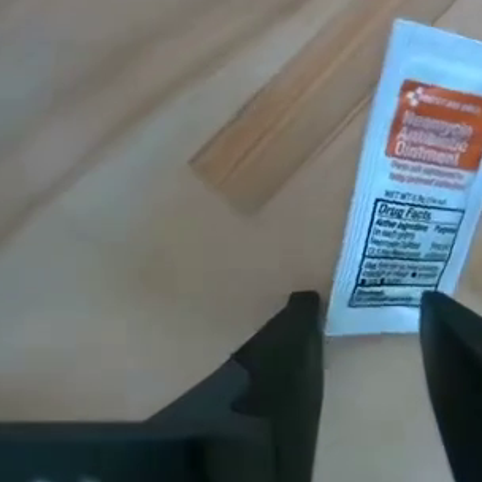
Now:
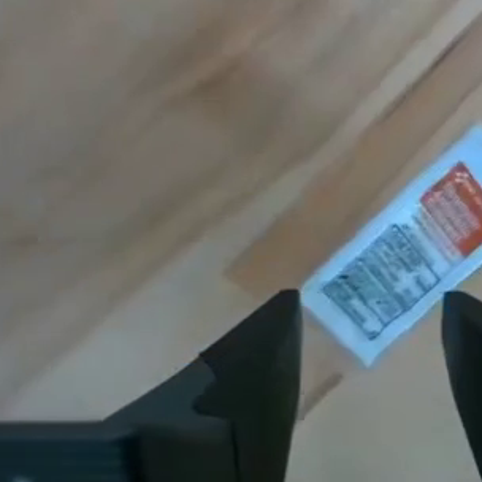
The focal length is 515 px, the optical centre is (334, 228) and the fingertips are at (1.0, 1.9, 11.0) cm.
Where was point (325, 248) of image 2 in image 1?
[316, 140]
